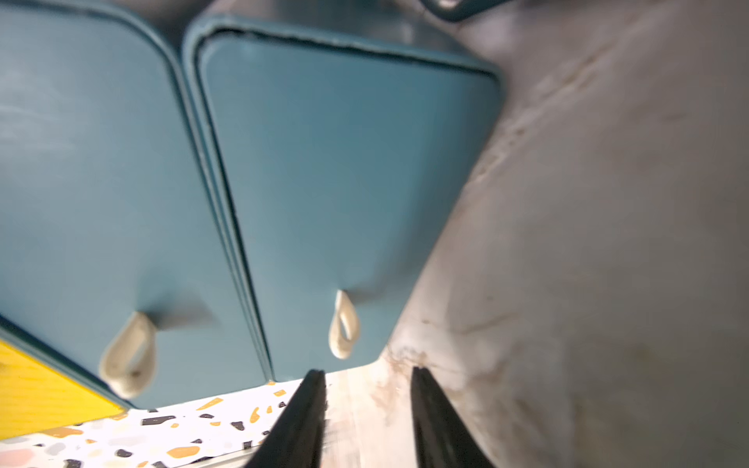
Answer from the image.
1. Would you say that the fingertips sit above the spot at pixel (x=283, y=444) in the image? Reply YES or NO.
YES.
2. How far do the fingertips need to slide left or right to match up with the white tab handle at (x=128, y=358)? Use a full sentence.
Seen from the wrist camera, the white tab handle at (x=128, y=358) is offset from the fingertips by 80mm left.
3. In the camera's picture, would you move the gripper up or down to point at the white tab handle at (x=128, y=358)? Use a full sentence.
From the wrist cam's viewpoint, getting the tool on the white tab handle at (x=128, y=358) means going up.
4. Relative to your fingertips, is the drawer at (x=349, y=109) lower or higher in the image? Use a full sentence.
The drawer at (x=349, y=109) is higher in the image.
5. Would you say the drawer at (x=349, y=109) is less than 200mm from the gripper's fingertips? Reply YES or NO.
YES
